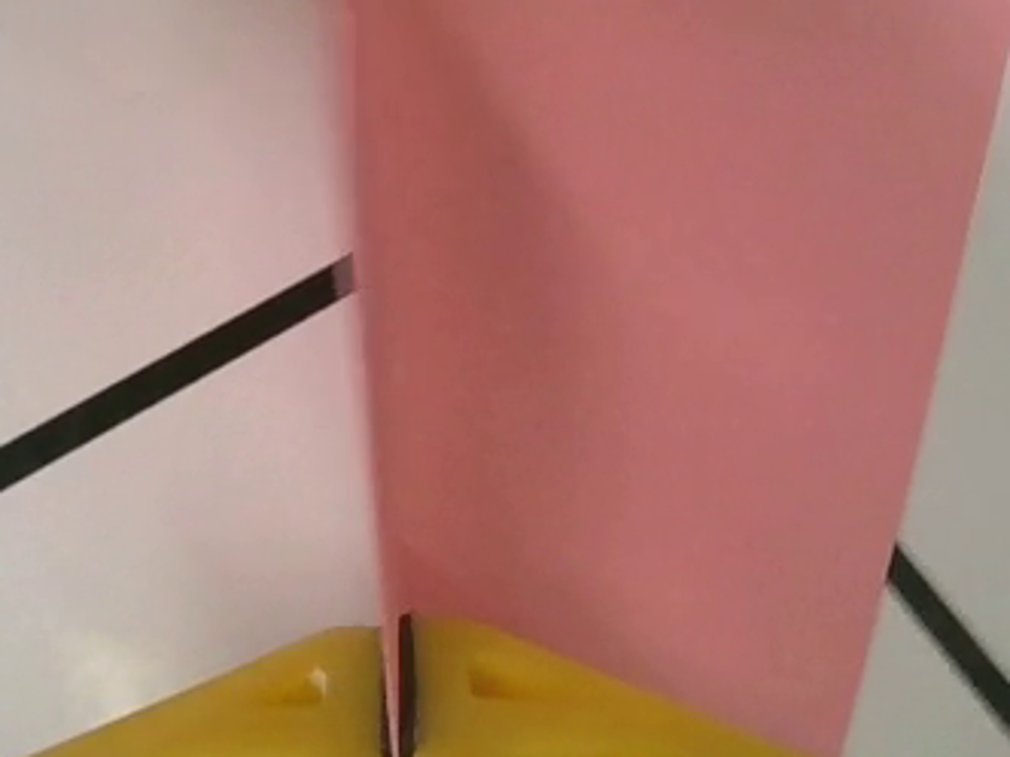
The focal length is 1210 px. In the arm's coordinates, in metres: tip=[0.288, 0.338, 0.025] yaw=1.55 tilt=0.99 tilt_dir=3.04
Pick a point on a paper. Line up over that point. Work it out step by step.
Paper: pixel (652, 299)
Going straight down, the gripper lands at: (381, 721)
Error right in the image: about 0.029 m
Error up in the image: about 0.043 m
Image right, in the arm's axes = (cos(yaw), sin(yaw)) = (cos(1.55), sin(1.55)) = (0.021, 1.000)
Image up, in the arm's axes = (-sin(yaw), cos(yaw)) = (-1.000, 0.021)
Move = error right * image right + error up * image up = 0.029 * (0.021, 1.000) + 0.043 * (-1.000, 0.021) = (-0.042, 0.030) m
Target = tip + move = (0.288, 0.338) + (-0.042, 0.030) = (0.246, 0.368) m
Length of the move = sqrt((-0.042)^2 + 0.030^2) = 0.052 m
Already lined up (within 0.02 m)? 0.052 >= 0.02, so no
